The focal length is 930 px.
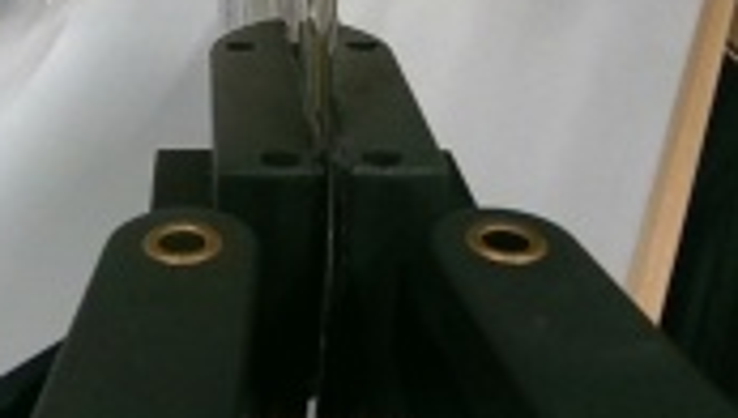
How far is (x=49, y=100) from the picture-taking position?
0.816 feet

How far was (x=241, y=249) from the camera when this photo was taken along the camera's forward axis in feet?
0.258

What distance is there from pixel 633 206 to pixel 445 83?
0.206ft

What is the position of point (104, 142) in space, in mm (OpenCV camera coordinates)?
(-73, -18, 247)

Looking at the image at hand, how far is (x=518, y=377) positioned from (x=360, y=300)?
27mm

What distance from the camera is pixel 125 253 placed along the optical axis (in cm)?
7.7

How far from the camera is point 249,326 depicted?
7.0cm

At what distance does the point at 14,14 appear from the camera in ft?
0.823

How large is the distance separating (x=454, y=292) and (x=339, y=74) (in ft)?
0.147

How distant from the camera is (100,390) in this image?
0.202 ft

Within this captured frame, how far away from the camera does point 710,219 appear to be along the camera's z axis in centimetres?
32.0

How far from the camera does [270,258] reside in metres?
0.090

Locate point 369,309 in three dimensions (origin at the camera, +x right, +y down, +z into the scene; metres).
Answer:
(0.000, 0.009, 0.090)

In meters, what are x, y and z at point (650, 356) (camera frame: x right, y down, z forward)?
(0.019, 0.010, 0.069)

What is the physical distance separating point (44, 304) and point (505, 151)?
0.135 meters

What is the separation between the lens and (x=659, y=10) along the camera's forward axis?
30.6cm

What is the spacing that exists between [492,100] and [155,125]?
0.099m

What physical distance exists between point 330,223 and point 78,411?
37 mm
